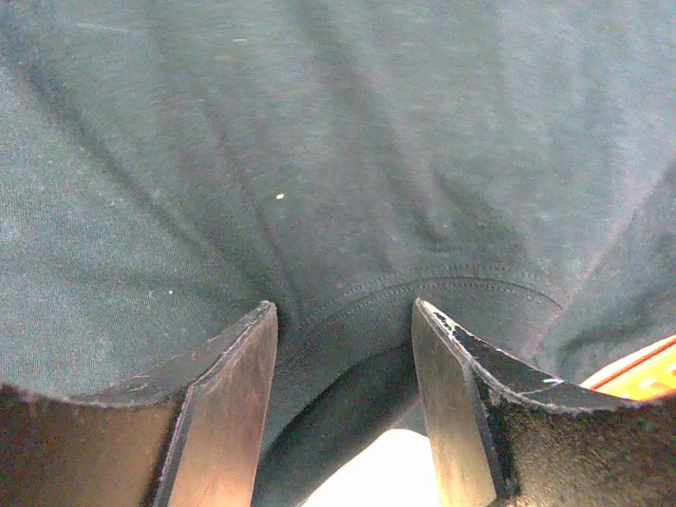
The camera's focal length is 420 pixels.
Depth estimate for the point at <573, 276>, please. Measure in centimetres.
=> 16.7
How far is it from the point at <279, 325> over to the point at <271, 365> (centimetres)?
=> 2.0
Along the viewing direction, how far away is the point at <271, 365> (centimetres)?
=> 13.6
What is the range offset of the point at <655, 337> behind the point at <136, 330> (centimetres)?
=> 4.9
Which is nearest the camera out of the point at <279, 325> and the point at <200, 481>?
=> point at <200, 481>
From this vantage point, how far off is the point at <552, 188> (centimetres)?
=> 15.9
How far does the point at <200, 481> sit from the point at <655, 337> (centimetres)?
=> 20.2
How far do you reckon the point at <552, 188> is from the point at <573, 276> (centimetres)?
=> 3.7
